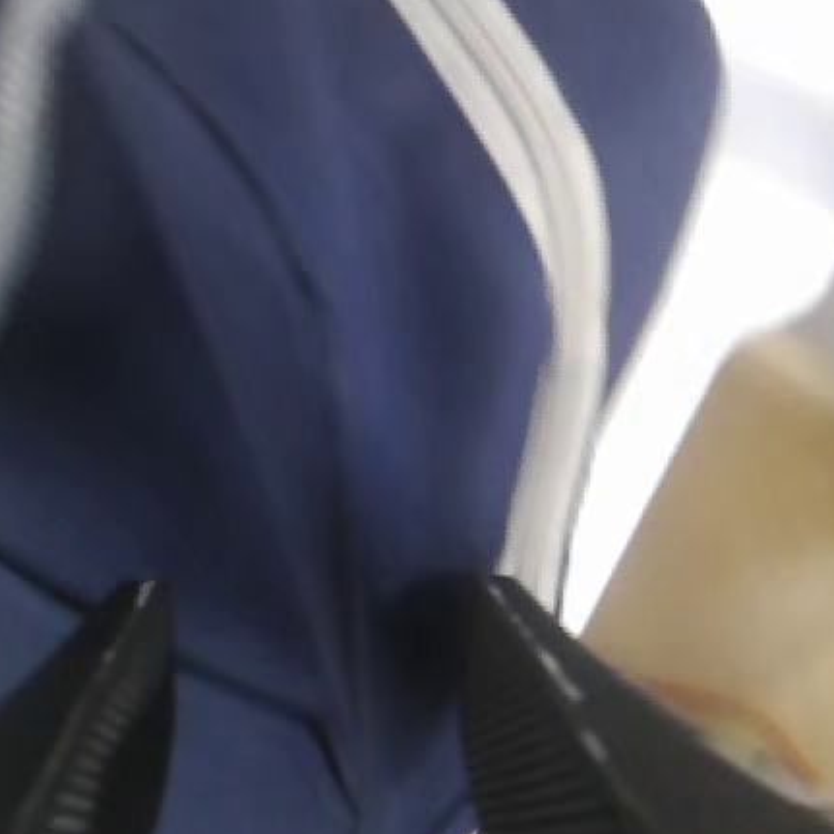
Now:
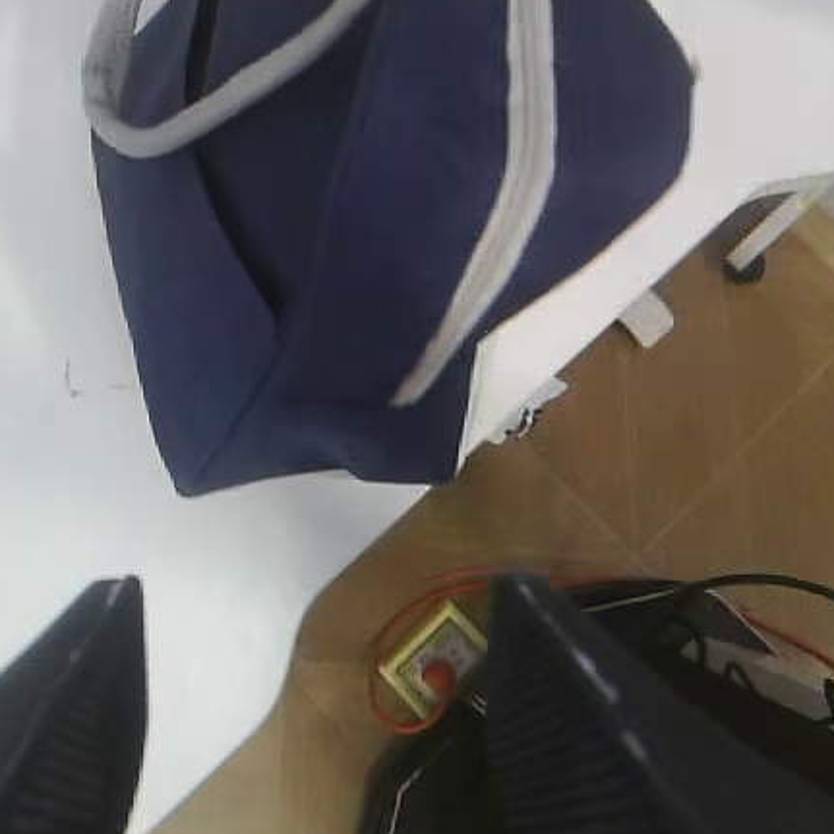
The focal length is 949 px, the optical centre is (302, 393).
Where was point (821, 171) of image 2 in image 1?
[795, 311]
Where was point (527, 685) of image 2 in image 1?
on the gripper
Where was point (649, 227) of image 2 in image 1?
[612, 435]
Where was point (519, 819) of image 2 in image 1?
on the gripper
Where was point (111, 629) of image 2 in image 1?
on the gripper
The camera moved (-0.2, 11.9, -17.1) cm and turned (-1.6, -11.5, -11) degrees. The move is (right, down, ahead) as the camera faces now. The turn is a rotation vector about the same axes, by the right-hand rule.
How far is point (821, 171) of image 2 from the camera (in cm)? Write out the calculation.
Same point in image 1: (795, 311)
Lens distortion: small
Corrected for the turn = (795, 311) rotated by (1.6, 11.5, 11) degrees = (1080, 400)
Shift in x = 1080 − 821 = 259 px
Pixels from centre = 1080 − 302 = 778 px
Depth = (focal length × move right − pixels from centre × move ahead) / shift = (949 × (-0.2) − 778 × (-17.1)) / 259 = (-189.8 − (-13303.8)) / 259 = 13114 / 259 = 50.6 cm
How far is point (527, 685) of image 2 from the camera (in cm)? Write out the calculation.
Same point in image 1: it moves with the camera, so can't triangulate
Depth ≈ 10.2 cm
